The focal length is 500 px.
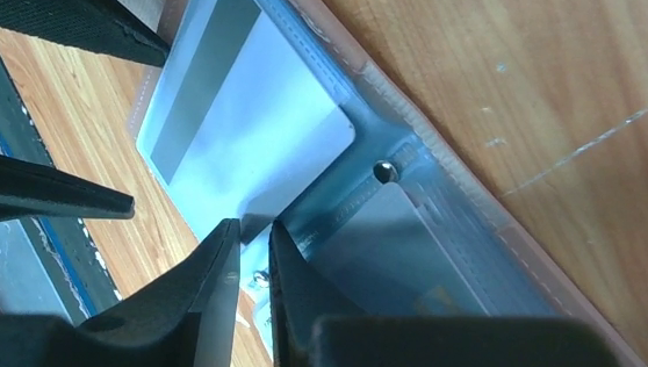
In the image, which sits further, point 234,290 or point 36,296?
point 36,296

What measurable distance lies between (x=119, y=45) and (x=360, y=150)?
78 mm

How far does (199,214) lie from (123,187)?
8.0 cm

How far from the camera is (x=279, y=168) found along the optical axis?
12.4cm

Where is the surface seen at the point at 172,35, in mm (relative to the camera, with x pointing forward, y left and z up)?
(138, 44, 43)

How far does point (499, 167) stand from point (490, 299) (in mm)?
25

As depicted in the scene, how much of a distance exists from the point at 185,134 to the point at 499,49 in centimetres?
9.0

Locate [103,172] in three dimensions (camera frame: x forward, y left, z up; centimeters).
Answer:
(22.8, 10.5, 0.5)

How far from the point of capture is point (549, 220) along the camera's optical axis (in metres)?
0.100

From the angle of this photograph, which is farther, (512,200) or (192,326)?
(512,200)

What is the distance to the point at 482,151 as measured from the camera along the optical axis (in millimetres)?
103

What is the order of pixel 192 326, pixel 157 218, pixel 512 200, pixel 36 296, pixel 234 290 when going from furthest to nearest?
pixel 36 296 > pixel 157 218 > pixel 234 290 > pixel 512 200 > pixel 192 326

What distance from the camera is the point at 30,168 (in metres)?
0.108

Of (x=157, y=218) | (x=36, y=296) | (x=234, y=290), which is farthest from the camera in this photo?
(x=36, y=296)

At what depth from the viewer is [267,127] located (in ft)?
0.396

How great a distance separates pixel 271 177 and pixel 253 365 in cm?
11.2

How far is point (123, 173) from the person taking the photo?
0.214m

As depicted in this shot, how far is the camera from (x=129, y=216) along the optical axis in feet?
0.437

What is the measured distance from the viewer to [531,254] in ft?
0.339

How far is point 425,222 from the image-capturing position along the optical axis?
0.103 metres

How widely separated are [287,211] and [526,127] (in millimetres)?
61

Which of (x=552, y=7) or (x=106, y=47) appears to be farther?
(x=106, y=47)

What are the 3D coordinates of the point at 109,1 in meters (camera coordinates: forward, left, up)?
(0.121, 0.055, 0.047)
